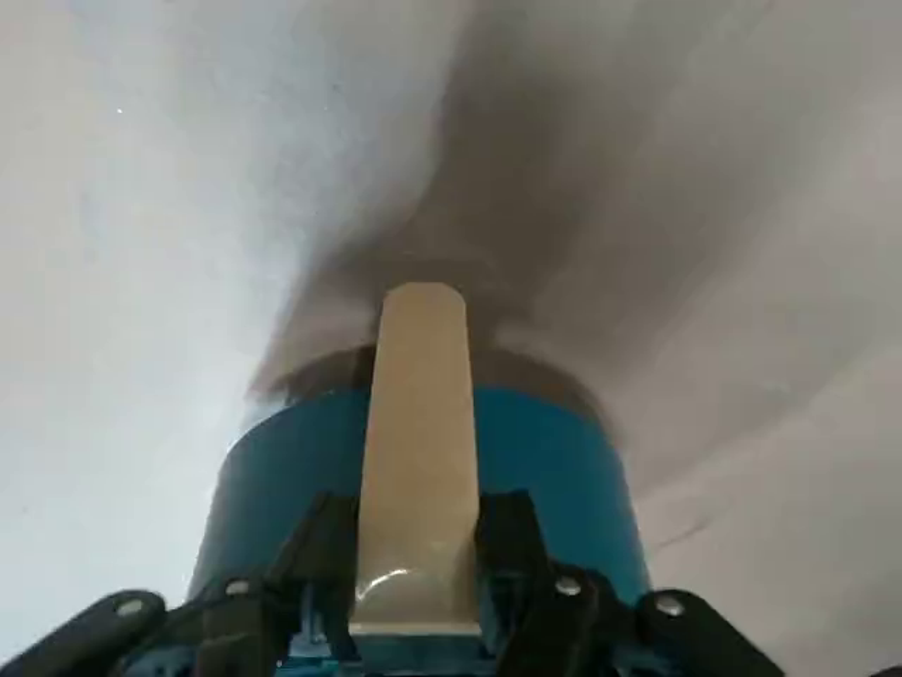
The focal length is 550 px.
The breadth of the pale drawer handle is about 28 millimeters.
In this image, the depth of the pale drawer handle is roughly 139 millimeters.
